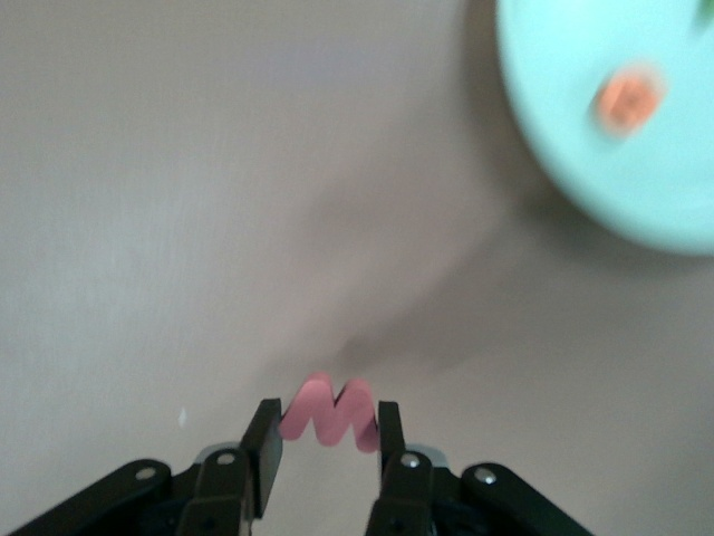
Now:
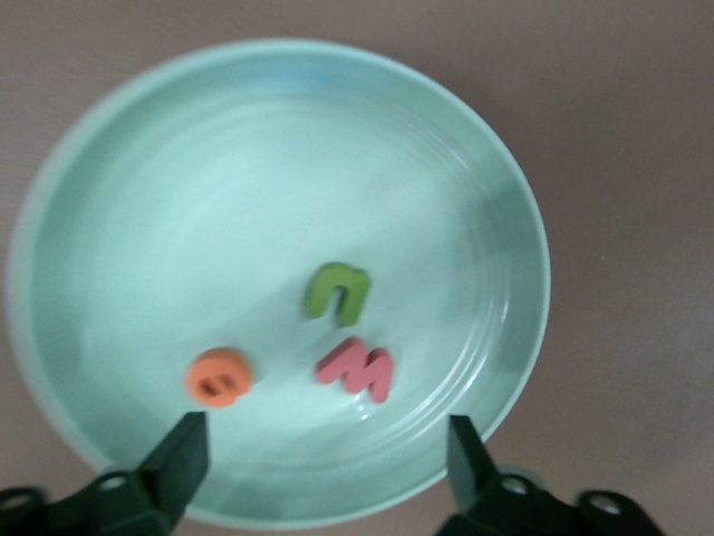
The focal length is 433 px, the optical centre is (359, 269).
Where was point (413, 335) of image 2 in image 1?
out of view
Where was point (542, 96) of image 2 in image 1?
out of view
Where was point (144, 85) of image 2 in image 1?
out of view
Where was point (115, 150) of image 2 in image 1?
out of view
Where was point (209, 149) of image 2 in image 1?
out of view
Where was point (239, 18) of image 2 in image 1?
out of view
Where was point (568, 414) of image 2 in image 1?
out of view
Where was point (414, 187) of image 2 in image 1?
out of view
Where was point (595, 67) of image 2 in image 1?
out of view
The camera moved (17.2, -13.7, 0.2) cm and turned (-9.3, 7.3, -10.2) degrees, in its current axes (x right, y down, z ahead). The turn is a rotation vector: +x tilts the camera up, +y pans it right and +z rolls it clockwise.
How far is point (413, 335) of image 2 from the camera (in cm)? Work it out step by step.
Match in image 1: out of view, so can't triangulate
Estimated depth: about 19.8 cm
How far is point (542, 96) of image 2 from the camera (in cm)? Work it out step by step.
Match in image 1: out of view, so can't triangulate
Estimated depth: about 17.7 cm
